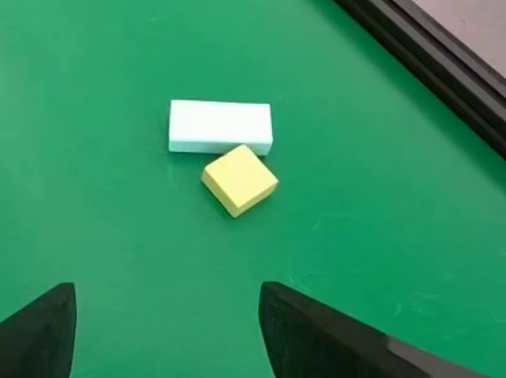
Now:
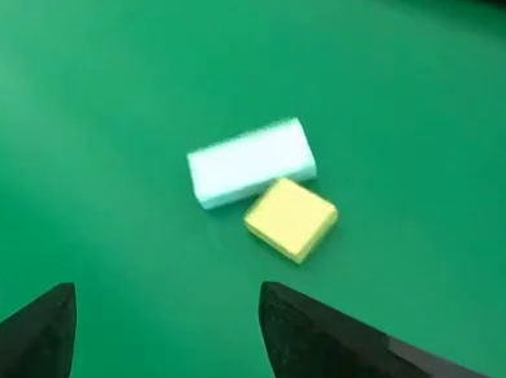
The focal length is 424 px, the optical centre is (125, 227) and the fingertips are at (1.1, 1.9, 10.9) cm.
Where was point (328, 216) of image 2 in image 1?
[271, 185]
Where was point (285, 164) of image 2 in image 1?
[250, 135]
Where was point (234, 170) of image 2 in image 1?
[209, 126]
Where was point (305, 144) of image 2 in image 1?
[269, 125]
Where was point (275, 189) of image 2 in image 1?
[235, 150]
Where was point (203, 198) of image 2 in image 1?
[174, 141]
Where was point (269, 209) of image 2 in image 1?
[227, 168]
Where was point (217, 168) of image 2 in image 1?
[195, 119]
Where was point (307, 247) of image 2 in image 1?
[246, 205]
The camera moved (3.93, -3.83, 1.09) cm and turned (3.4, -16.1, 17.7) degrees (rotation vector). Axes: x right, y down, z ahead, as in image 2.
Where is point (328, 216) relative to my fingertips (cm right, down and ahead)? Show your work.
In image 1: (271, 185)
Lens distortion: small
With the camera's turn undone = (271, 185) rotated by (-3.4, 16.1, -17.7) degrees = (399, 137)
Disparity in y = 137 - 216 = -79 px
Pixels from centre = 137 - 227 = -90 px
Depth = (focal length × move down - pixels from centre × move ahead) / disparity = (424 × (-3.83) - (-90) × 1.09) / (-79) = (-1623.92 - (-98.1)) / (-79) = -1525.82 / (-79) = 19.3 cm
Right of the camera = (x - centre x) × depth / focal length = (328 - 125) × 19.3 / 424 = 9.2 cm
Down from the camera = (y - centre y) × depth / focal length = (216 - 227) × 19.3 / 424 = -0.5 cm
From the fingertips = (right, down, depth) - fingertips = (9.2, -0.5, 19.3) - (1.1, 1.9, 10.9) = (8.1, -2.4, 8.4) cm
Would closing now pinch that exact spot? no
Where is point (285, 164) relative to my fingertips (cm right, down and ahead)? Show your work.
In image 1: (250, 135)
Lens distortion: small
With the camera's turn undone = (250, 135) rotated by (-3.4, 16.1, -17.7) degrees = (354, 94)
Disparity in y = 94 - 164 = -70 px
Pixels from centre = 94 - 227 = -133 px
Depth = (focal length × move down - pixels from centre × move ahead) / disparity = (424 × (-3.83) - (-133) × 1.09) / (-70) = (-1623.92 - (-144.97)) / (-70) = -1478.95 / (-70) = 21.1 cm
Right of the camera = (x - centre x) × depth / focal length = (285 - 125) × 21.1 / 424 = 8.0 cm
Down from the camera = (y - centre y) × depth / focal length = (164 - 227) × 21.1 / 424 = -3.1 cm
From the fingertips = (right, down, depth) - fingertips = (8.0, -3.1, 21.1) - (1.1, 1.9, 10.9) = (6.9, -5.0, 10.2) cm
Would closing now pinch that exact spot? no
